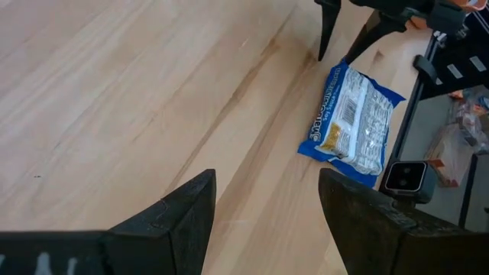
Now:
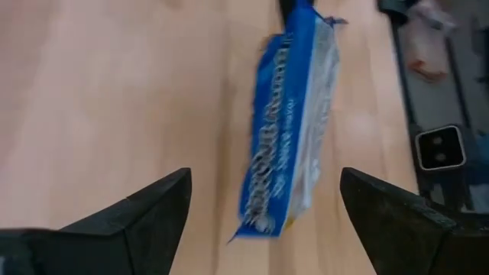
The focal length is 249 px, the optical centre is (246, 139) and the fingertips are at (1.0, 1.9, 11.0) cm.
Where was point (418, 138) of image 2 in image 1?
[392, 165]
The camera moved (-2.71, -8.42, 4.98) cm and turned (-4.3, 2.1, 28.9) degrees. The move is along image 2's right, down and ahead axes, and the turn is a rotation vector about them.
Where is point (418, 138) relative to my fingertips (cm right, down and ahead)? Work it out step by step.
In image 1: (392, 165)
Lens distortion: small
With the camera's turn undone = (392, 165) rotated by (4.3, -2.1, -28.9) degrees = (371, 76)
Shift in y = 76 − 138 = -62 px
Pixels from centre = 76 − 139 = -63 px
Depth = (focal length × move down − pixels from centre × move ahead) / shift = (249 × (-8.42) − (-63) × 4.98) / (-62) = (-2096.58 − (-313.74)) / (-62) = -1782.84 / (-62) = 28.8 cm
Right of the camera ≈ 20.1 cm
Down from the camera ≈ -0.1 cm
Offset = (right, down, depth) − fingertips = (20.1, -0.1, 28.8) − (1.0, 1.9, 11.0) = (19.1, -2.0, 17.8) cm
Would closing now pinch that exact spot? no
